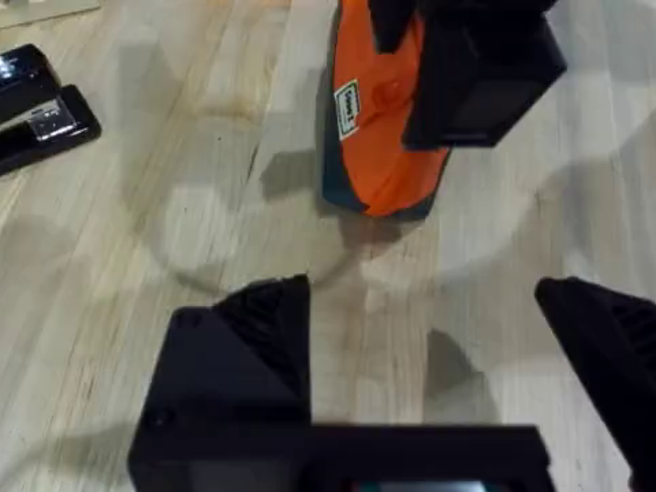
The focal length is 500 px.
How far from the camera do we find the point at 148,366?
0.916ft

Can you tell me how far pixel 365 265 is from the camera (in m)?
0.33

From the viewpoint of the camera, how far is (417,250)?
0.34 metres

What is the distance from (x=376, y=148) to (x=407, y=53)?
54 millimetres

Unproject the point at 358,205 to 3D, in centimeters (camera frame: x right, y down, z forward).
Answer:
(2.0, -2.6, 32.0)

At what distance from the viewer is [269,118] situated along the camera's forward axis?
36.4cm

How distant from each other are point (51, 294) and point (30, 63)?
0.434 feet

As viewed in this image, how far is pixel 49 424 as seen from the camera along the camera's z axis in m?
0.26

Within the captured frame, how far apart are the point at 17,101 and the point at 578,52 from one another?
44.2cm

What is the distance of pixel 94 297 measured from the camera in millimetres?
290

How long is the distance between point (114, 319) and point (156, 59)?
20.0 centimetres

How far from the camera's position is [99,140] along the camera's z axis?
0.33 m

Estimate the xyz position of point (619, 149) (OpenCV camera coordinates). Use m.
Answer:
(0.234, -0.077, 0.407)

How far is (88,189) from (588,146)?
0.37 meters

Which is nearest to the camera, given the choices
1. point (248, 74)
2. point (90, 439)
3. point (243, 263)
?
point (90, 439)

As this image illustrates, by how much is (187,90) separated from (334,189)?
13.5cm

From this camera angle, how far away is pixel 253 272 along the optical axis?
1.025 ft

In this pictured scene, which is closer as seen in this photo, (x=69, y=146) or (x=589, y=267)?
(x=69, y=146)

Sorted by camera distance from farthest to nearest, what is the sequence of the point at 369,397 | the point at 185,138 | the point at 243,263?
1. the point at 185,138
2. the point at 243,263
3. the point at 369,397

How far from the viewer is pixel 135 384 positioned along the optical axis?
0.27 meters

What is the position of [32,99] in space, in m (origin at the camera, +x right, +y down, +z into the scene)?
(-0.173, -0.086, 0.286)

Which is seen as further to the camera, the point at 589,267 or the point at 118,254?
the point at 589,267

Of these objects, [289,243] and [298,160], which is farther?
[298,160]
